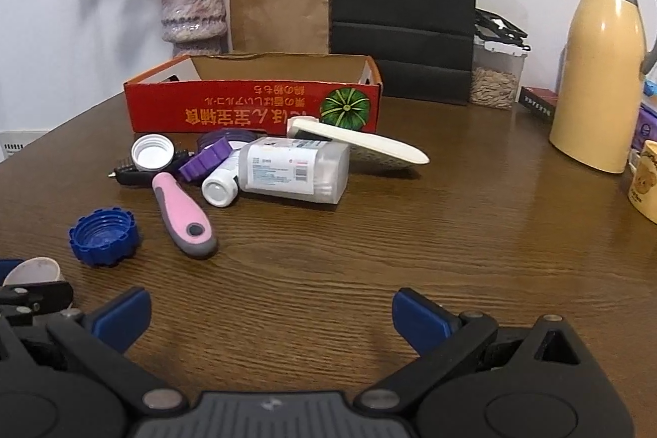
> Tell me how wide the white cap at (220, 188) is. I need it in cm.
Side to side, the width of the white cap at (220, 188) is about 2.9 cm.
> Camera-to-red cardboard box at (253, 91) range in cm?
Measured from the camera, the red cardboard box at (253, 91) is 41.8 cm away.
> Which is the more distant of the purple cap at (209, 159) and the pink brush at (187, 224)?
Measured from the camera, the farther of the purple cap at (209, 159) and the pink brush at (187, 224) is the purple cap.
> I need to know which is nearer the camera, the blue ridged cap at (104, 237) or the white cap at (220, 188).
Of the white cap at (220, 188) and the blue ridged cap at (104, 237), the one nearer the lens is the blue ridged cap.
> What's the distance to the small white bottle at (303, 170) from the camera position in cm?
The camera's distance to the small white bottle at (303, 170) comes out to 28.1 cm.
